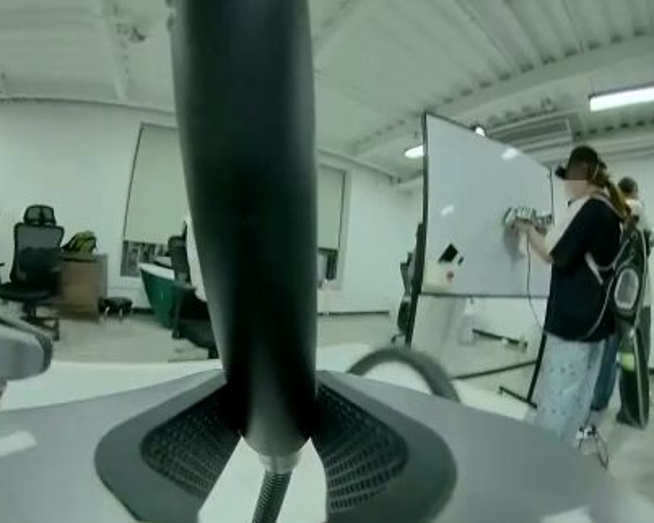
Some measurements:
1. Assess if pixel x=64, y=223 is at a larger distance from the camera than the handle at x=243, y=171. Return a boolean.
true
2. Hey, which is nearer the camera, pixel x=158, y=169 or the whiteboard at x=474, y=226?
whiteboard at x=474, y=226
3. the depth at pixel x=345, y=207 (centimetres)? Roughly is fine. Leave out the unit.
424
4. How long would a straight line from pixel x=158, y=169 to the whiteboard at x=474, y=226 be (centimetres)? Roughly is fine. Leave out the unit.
348
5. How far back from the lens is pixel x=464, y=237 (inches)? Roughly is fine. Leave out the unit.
46
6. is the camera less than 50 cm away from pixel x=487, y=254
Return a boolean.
false
